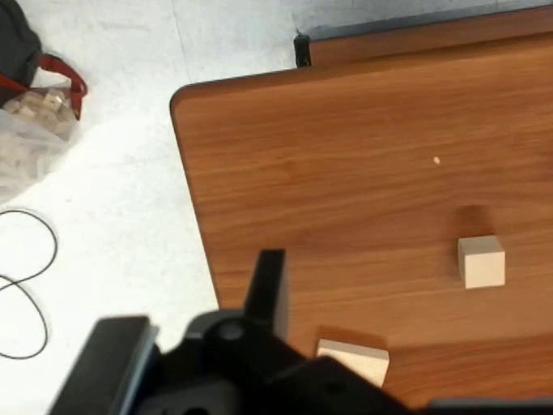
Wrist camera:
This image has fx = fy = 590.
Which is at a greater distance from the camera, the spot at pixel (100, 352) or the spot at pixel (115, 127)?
the spot at pixel (115, 127)
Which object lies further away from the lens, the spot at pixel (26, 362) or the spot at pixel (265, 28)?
the spot at pixel (26, 362)
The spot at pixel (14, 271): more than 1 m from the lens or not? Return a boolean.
true
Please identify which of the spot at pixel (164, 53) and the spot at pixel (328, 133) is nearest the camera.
the spot at pixel (328, 133)
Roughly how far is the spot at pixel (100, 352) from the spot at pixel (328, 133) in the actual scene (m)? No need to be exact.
approx. 0.36 m
